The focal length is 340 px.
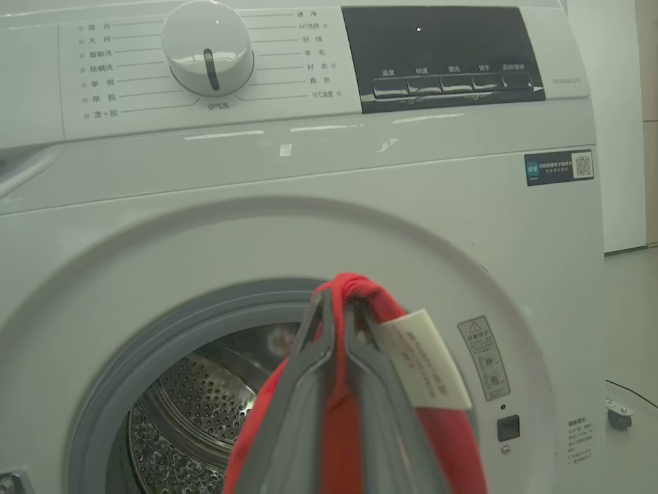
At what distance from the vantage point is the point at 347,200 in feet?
0.765

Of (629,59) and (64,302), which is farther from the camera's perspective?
(629,59)

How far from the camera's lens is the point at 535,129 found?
255 mm

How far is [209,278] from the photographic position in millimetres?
229

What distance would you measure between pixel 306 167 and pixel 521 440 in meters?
0.303

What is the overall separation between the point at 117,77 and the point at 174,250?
0.113 metres

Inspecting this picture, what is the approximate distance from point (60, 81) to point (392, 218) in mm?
230

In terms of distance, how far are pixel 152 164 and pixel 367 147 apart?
14.1 centimetres

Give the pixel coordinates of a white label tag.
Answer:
(421, 357)

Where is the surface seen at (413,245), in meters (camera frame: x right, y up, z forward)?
(0.064, 0.000, 0.255)

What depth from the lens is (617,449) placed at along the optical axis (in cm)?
81.3

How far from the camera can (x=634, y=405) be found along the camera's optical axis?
96.6cm

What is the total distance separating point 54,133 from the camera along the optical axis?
197mm

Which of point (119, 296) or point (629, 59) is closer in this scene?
point (119, 296)

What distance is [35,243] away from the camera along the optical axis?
200mm

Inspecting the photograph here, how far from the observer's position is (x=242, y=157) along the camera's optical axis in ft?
0.714

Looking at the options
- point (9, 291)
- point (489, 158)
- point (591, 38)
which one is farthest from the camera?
point (591, 38)

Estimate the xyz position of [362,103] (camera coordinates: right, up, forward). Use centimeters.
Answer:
(2.3, 9.8, 22.9)
